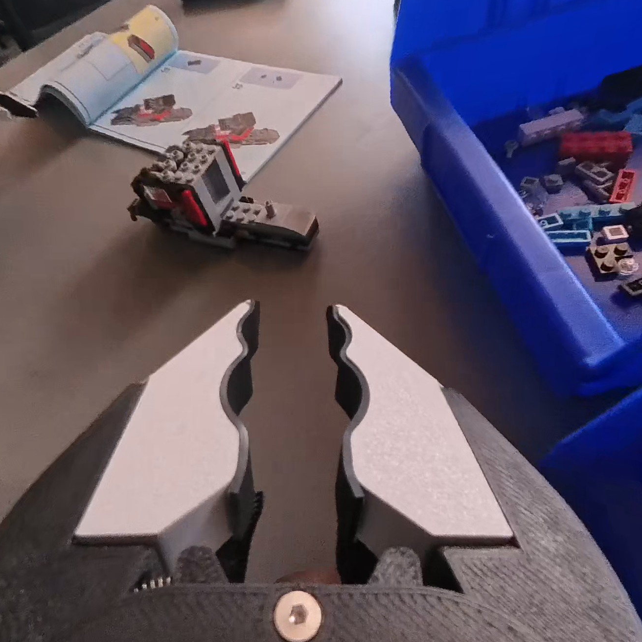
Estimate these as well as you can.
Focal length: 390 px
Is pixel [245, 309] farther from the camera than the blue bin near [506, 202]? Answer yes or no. no
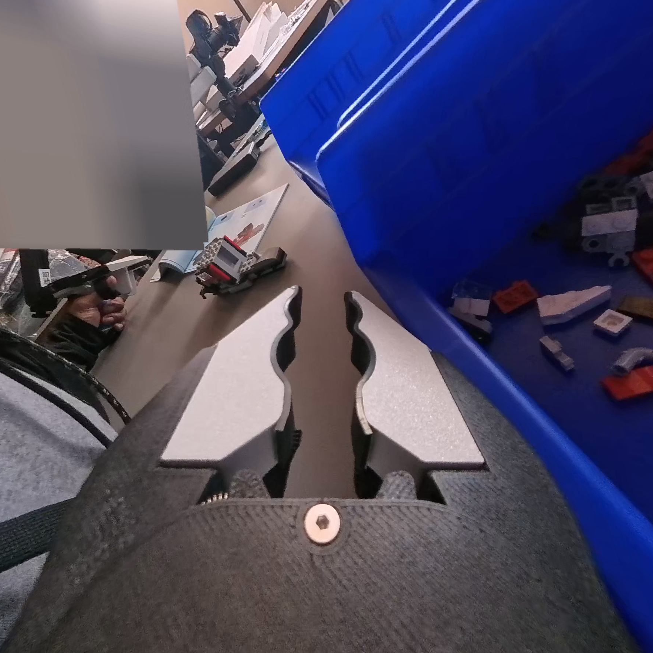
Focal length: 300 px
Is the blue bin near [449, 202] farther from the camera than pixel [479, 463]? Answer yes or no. yes
